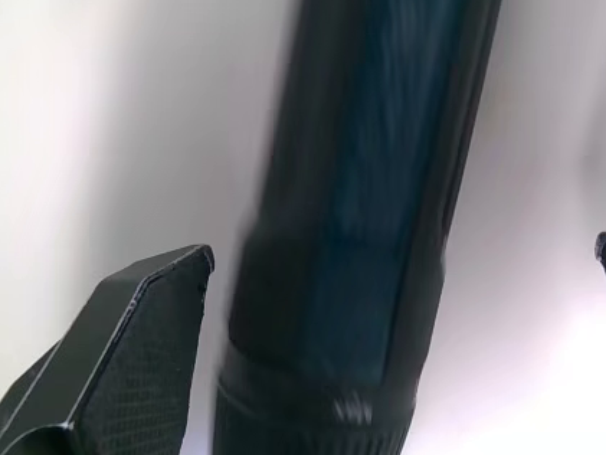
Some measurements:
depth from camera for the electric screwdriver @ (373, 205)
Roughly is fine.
Around 90 mm.
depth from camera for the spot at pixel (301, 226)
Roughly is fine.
Around 90 mm.
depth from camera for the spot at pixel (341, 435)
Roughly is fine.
Around 89 mm.
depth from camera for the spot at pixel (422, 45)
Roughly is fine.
Around 87 mm.
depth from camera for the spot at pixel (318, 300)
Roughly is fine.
Around 89 mm.
